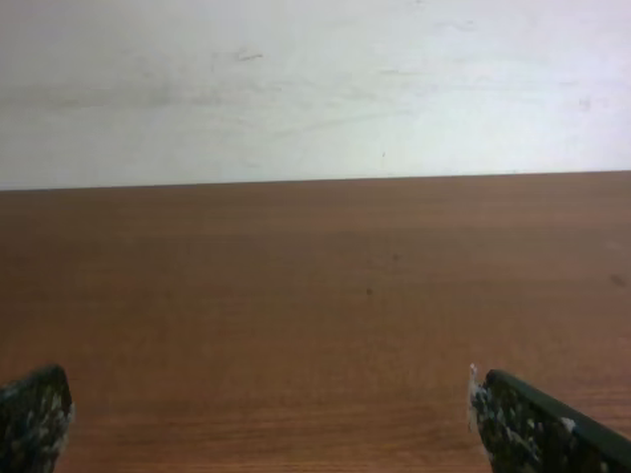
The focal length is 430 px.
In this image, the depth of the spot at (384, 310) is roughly 38.1 centimetres.
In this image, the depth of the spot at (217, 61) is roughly 54.6 centimetres.
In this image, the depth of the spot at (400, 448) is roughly 26.8 centimetres.
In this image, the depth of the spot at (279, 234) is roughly 49.4 centimetres.
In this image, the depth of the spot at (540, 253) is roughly 46.3 centimetres.
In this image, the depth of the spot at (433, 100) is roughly 59.0 centimetres.
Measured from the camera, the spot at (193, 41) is 53.3 centimetres away.
